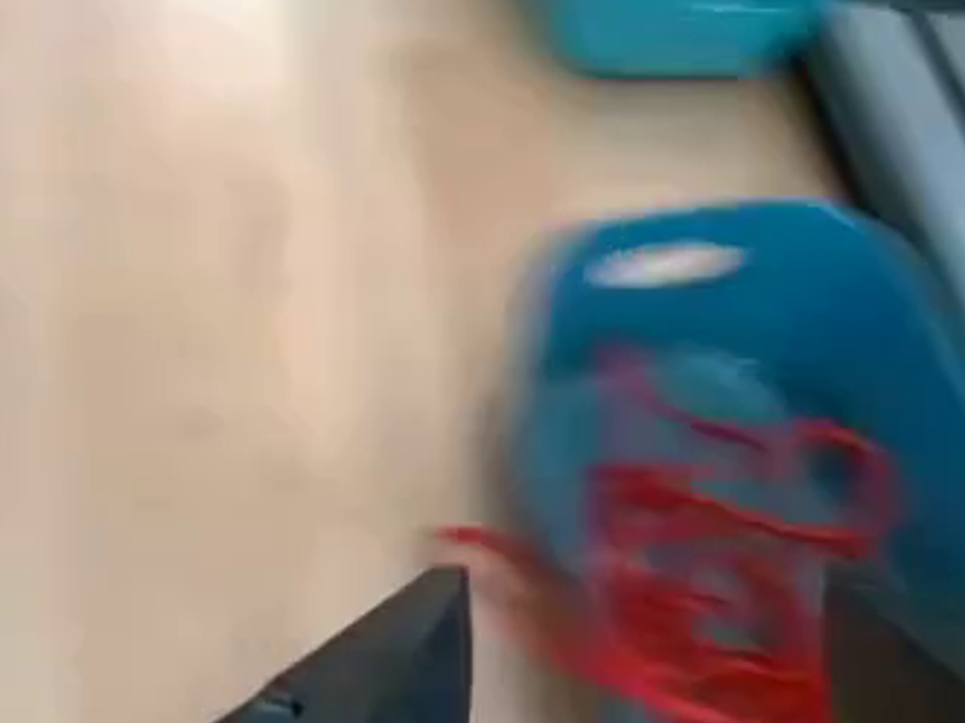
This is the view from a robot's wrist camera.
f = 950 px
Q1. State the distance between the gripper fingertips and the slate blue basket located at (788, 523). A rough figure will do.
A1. I'd put it at 16 cm.

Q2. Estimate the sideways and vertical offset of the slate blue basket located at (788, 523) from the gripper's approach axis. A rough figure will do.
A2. The gripper should go 6 cm right and 5 cm down.

